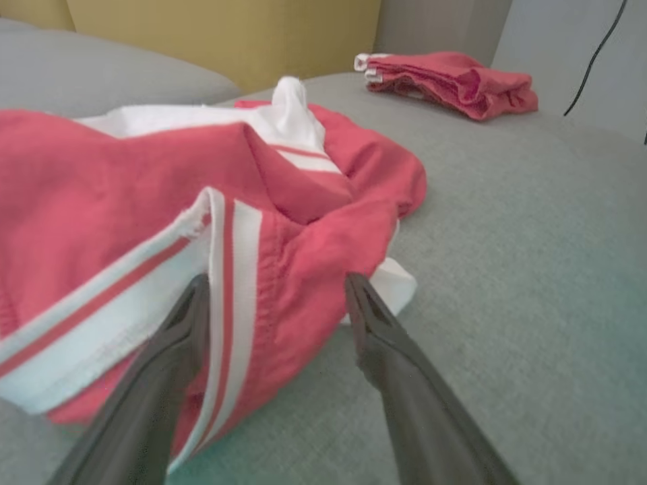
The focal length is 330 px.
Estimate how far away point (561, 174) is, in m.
0.265
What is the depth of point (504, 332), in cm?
14.9
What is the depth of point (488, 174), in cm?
25.3
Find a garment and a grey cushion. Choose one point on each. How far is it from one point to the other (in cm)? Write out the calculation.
Garment: at (443, 78), depth ≈ 32.0 cm
Grey cushion: at (72, 75), depth ≈ 52.2 cm
Gap in the image plane ≈ 51.3 cm
Depth gap = 52.2 - 32.0 = 20.2 cm
Straight-line distance = √(gap in the image plane² + depth gap²) = √(51.3² + 20.2²) = 55.1 cm
